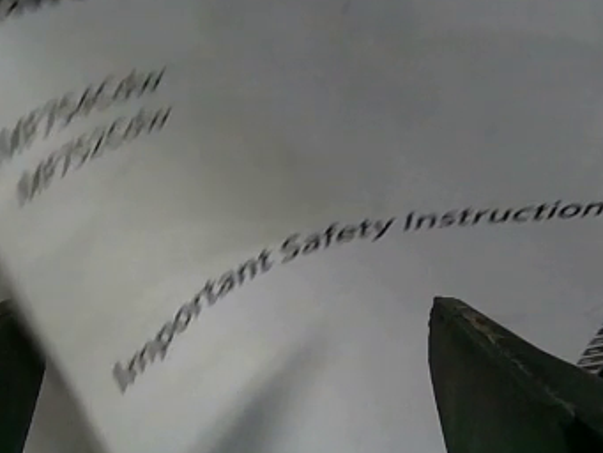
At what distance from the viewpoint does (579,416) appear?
0.084 m

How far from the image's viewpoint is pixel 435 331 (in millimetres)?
145

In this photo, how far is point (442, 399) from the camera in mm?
138

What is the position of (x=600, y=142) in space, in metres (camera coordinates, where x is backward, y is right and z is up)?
(-0.182, 0.076, 0.021)

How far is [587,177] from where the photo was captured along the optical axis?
0.620ft

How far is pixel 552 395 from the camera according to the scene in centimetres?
9.1

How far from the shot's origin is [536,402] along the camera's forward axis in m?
0.092

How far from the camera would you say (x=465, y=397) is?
123mm

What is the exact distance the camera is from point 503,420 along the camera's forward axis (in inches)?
4.11

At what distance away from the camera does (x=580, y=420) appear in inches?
3.26
